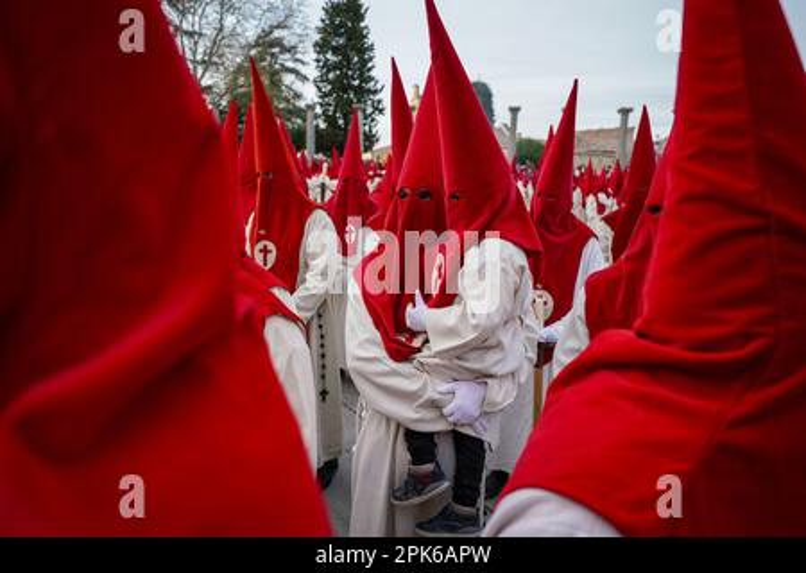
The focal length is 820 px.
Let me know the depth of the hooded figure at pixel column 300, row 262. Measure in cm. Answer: Around 373.2 cm
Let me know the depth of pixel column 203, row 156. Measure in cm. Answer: Around 134.7 cm
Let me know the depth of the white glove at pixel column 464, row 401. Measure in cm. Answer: Around 247.4 cm
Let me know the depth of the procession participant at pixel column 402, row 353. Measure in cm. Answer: Around 257.9 cm
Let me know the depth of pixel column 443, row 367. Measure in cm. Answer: Around 254.3 cm
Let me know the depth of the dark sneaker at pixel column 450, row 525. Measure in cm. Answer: Around 251.7 cm
